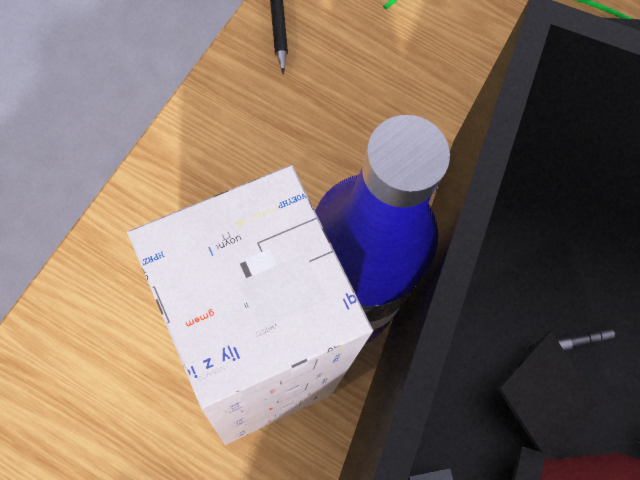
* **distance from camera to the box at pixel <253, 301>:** 308 mm
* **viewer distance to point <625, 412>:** 505 mm
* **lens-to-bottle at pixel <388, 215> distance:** 320 mm
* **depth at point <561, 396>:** 489 mm
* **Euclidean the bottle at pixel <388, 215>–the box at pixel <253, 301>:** 62 mm
